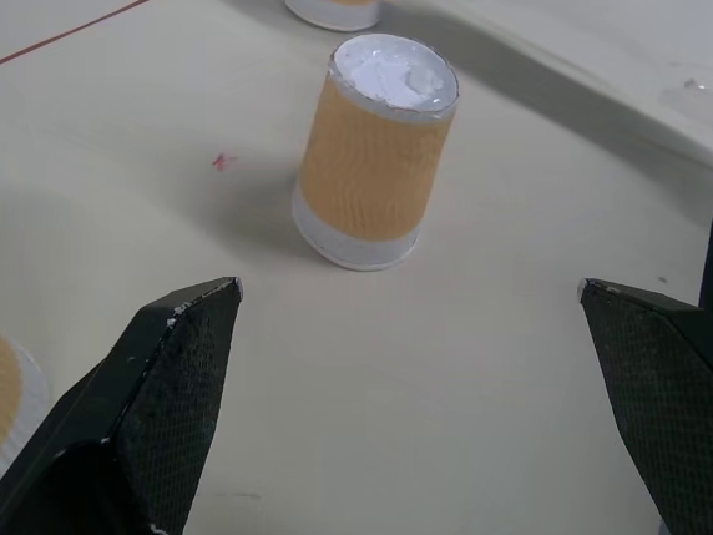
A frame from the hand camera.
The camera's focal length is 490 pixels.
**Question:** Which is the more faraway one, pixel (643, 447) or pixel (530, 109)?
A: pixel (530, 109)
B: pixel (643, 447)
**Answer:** A: pixel (530, 109)

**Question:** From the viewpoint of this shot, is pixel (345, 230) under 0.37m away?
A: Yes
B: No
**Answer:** A: Yes

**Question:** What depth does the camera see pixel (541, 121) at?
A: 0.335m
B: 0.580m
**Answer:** A: 0.335m

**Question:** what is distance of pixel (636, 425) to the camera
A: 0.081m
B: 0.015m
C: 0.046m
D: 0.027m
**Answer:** A: 0.081m

